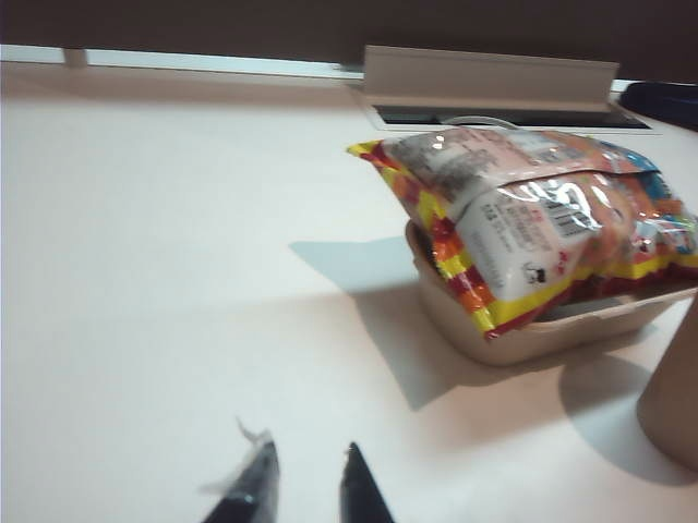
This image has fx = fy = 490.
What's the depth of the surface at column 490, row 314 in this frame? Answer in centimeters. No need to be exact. It's 22 cm away.
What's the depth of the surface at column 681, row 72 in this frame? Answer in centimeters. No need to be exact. It's 77 cm away.
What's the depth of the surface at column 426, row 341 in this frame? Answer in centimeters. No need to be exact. It's 29 cm away.
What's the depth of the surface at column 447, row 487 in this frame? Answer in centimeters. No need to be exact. It's 22 cm away.
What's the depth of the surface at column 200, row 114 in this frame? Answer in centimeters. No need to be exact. It's 50 cm away.
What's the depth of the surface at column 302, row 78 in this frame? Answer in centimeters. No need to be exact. It's 63 cm away.
